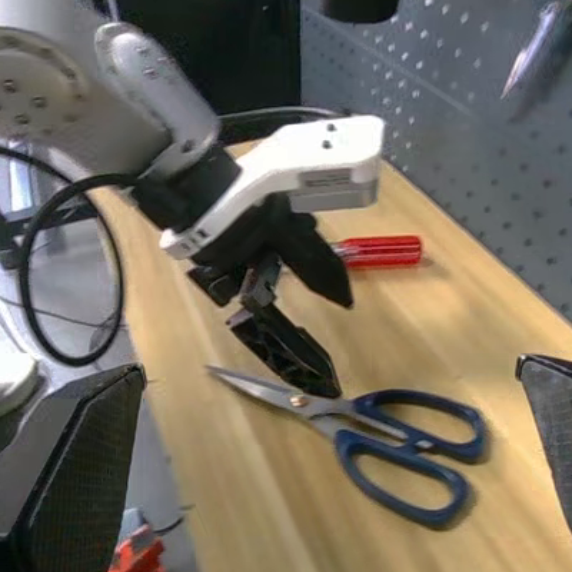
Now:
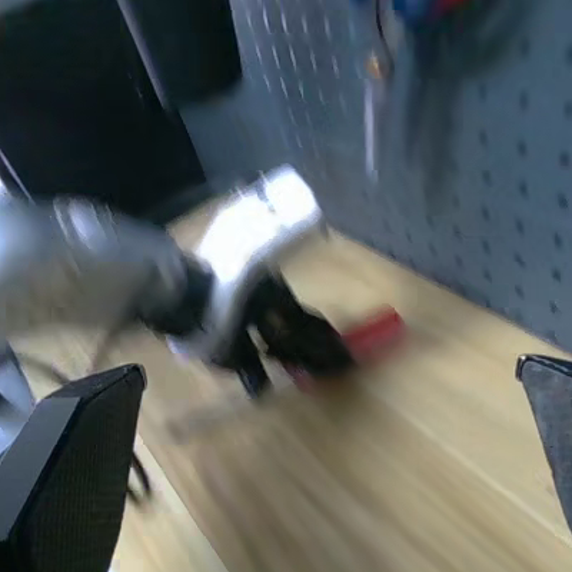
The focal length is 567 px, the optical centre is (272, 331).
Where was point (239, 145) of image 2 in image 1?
[350, 82]
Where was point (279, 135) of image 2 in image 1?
[397, 81]
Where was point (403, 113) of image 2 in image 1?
[533, 88]
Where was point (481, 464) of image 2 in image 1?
[493, 412]
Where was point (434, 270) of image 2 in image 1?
[499, 246]
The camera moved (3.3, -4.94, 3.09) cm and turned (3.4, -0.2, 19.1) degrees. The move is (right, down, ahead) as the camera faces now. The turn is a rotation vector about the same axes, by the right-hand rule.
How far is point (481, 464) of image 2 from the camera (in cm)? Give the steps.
Same point in image 1: (493, 412)
Lens distortion: small
With the camera's turn undone = (493, 412) rotated by (-3.4, 0.2, -19.1) degrees = (517, 368)
Disparity in y = 368 − 464 = -96 px
Pixels from centre = 368 − 331 = 37 px
Depth = (focal length × move down − pixels from centre × move ahead) / disparity = (567 × (-4.94) − 37 × 3.09) / (-96) = (-2800.98 − 114.33) / (-96) = -2915.31 / (-96) = 30.4 cm
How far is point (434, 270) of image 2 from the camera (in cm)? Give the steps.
Same point in image 1: (499, 246)
Lens distortion: small
With the camera's turn undone = (499, 246) rotated by (-3.4, 0.2, -19.1) degrees = (464, 210)
Disparity in y = 210 − 270 = -60 px
Pixels from centre = 210 − 331 = -121 px
Depth = (focal length × move down − pixels from centre × move ahead) / disparity = (567 × (-4.94) − (-121) × 3.09) / (-60) = (-2800.98 − (-373.89)) / (-60) = -2427.09 / (-60) = 40.5 cm
